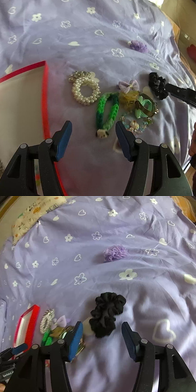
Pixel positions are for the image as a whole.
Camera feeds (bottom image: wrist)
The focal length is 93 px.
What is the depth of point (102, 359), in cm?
12.5
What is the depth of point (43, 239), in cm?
35.7
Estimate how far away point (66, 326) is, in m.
0.183
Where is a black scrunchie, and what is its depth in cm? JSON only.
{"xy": [107, 313], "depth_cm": 15.2}
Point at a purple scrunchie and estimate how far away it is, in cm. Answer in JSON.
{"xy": [116, 252], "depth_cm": 24.3}
